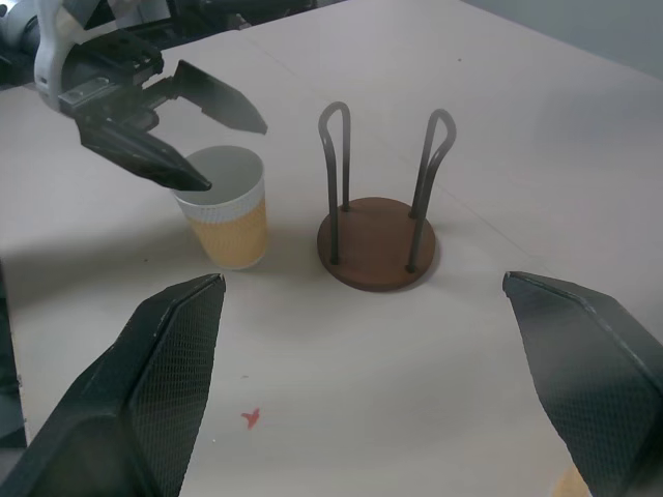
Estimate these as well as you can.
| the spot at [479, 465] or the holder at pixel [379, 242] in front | the spot at [479, 465] |
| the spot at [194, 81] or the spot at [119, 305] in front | the spot at [194, 81] |
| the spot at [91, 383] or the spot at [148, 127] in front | the spot at [91, 383] |
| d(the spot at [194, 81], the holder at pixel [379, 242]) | 0.196 m |
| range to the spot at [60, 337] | 0.322 m |
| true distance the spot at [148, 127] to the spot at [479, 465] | 0.301 m |
